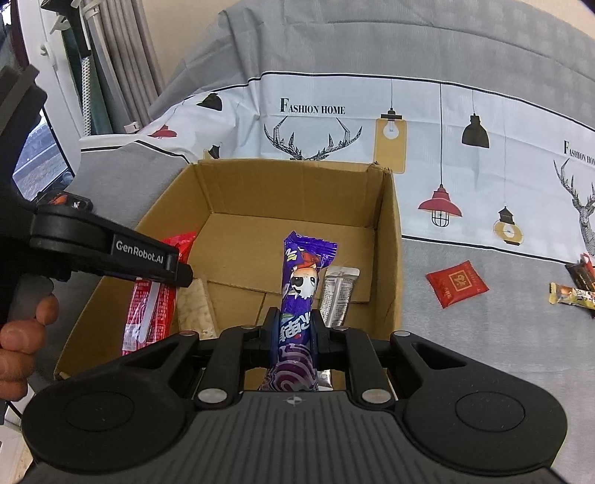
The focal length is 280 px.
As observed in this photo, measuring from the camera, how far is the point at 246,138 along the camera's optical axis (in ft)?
1.784

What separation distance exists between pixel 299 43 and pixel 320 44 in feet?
0.143

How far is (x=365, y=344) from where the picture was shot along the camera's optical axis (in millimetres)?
84

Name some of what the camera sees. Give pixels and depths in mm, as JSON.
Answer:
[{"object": "pale cracker bar", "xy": [195, 309], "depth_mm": 297}, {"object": "slim purple snack pack", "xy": [301, 283], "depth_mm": 144}, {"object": "silver sachet", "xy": [340, 293], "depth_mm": 310}]

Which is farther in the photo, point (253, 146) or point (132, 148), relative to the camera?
point (253, 146)

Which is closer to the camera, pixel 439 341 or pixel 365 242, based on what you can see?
pixel 439 341

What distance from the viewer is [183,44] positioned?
0.698 meters

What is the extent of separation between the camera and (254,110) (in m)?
0.530

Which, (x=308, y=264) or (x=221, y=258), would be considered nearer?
(x=308, y=264)

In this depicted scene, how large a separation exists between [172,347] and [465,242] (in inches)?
17.49

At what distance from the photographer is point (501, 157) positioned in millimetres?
396

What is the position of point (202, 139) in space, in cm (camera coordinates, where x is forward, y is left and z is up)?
(43.4, 16.1, 18.9)

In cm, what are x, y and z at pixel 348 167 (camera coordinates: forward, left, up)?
(34.1, -6.7, 10.4)

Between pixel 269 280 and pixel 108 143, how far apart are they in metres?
0.373

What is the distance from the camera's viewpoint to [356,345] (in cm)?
8.5

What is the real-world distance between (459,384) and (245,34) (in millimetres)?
674

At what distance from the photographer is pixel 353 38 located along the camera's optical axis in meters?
0.427

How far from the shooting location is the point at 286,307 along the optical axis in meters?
0.133
